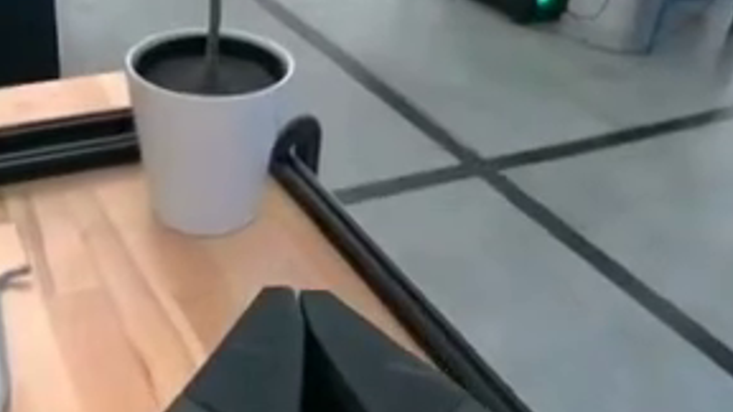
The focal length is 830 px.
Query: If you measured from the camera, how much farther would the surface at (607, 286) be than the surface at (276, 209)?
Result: about 1.37 m
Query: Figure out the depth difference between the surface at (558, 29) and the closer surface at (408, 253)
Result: about 1.43 m
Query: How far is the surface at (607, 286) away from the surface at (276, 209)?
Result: about 1.53 m
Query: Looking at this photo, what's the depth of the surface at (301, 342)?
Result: about 0.09 m
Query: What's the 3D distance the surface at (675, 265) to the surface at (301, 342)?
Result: about 2.27 m
